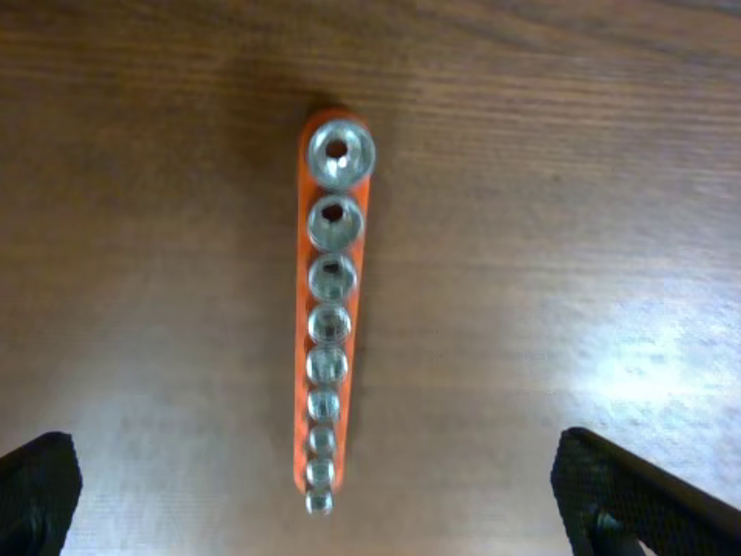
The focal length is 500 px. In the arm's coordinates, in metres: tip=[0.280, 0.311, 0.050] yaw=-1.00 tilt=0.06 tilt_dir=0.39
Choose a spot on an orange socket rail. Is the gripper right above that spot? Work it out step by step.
Orange socket rail: pixel (312, 192)
Spot straight below the gripper: (314, 343)
Offset right in the image ≈ -0.002 m
Offset up in the image ≈ 0.040 m
Image right, in the arm's axes = (cos(yaw), sin(yaw)) = (cos(-1.00), sin(-1.00)) = (0.540, -0.841)
Image up, in the arm's axes = (-sin(yaw), cos(yaw)) = (0.841, 0.540)
Move = offset right * image right + offset up * image up = -0.002 * (0.540, -0.841) + 0.040 * (0.841, 0.540) = (0.033, 0.023) m
New position = tip + move = (0.280, 0.311) + (0.033, 0.023) = (0.313, 0.334) m
Length of the move = sqrt(0.033^2 + 0.023^2) = 0.040 m
Lined up (within 0.02 m)? 0.040 >= 0.02, so no
